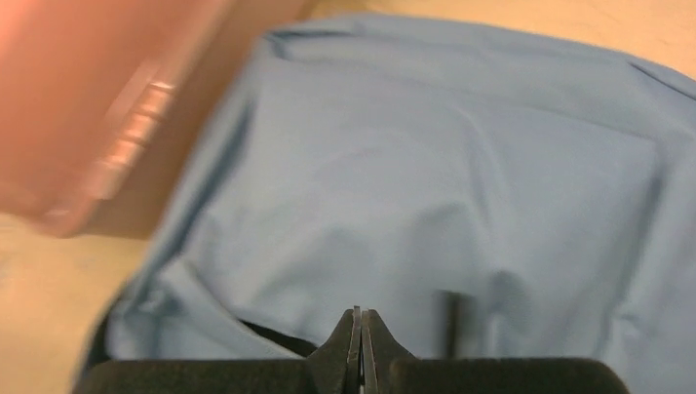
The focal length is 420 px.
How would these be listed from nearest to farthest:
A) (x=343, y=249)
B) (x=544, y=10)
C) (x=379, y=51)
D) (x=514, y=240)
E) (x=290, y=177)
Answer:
(x=514, y=240) < (x=343, y=249) < (x=290, y=177) < (x=379, y=51) < (x=544, y=10)

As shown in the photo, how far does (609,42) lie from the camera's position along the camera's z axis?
324 mm

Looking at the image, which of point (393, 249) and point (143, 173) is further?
point (143, 173)

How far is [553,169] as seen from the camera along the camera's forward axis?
0.631 ft

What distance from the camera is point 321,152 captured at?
233mm

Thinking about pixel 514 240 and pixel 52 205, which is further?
pixel 52 205

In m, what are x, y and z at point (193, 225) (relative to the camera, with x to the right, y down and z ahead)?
(-0.093, 0.018, 0.260)

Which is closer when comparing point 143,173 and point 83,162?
point 83,162

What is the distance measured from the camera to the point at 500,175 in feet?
0.64

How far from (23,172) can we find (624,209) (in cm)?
32.2

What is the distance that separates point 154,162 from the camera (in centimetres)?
31.1

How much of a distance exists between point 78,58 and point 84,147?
0.181 feet

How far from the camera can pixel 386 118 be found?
0.752ft

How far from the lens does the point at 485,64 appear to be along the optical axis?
232 mm

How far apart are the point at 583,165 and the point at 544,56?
0.07 meters

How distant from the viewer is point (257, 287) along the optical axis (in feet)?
0.71

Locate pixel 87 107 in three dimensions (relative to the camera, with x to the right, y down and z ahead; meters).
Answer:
(-0.158, -0.054, 0.265)

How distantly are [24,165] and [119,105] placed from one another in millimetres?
63

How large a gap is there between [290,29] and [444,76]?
0.12 metres

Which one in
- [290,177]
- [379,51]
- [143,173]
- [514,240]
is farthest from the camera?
[143,173]

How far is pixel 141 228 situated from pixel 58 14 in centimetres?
16.0

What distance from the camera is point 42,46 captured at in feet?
0.77

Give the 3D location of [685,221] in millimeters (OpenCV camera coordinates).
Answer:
(158, 11, 188)
